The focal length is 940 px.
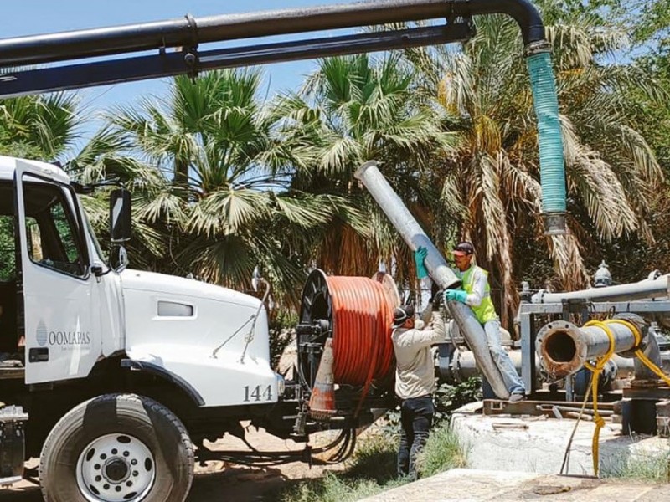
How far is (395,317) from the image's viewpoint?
9.36 meters

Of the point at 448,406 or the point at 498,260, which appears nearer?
the point at 448,406

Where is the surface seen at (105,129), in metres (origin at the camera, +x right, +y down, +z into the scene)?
(-3.20, -1.70, 13.15)

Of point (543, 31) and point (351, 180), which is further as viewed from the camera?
point (351, 180)

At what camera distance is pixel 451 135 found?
14430 millimetres

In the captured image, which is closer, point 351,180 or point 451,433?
point 451,433

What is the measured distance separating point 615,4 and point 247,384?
1802cm

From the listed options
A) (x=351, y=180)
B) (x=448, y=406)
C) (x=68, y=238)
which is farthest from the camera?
(x=351, y=180)

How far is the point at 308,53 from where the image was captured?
7180 mm

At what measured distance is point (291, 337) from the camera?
13914 millimetres

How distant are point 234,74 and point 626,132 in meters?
7.43

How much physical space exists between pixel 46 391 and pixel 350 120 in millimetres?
7230

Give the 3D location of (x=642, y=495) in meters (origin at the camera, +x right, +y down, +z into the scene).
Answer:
(1.71, 1.36, 5.23)

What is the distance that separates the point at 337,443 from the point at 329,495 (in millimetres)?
1188

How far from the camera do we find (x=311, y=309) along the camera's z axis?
10578 mm

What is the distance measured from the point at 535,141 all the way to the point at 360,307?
25.3ft

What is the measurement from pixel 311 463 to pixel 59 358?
295cm

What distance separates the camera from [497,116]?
1625 cm

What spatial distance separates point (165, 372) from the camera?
830 cm

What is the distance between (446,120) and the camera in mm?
15320

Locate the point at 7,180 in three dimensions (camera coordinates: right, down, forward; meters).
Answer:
(-2.74, -0.59, 7.91)

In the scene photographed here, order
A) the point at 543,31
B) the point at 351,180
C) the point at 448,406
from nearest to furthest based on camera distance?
the point at 543,31
the point at 448,406
the point at 351,180

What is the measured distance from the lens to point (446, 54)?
16.3 metres
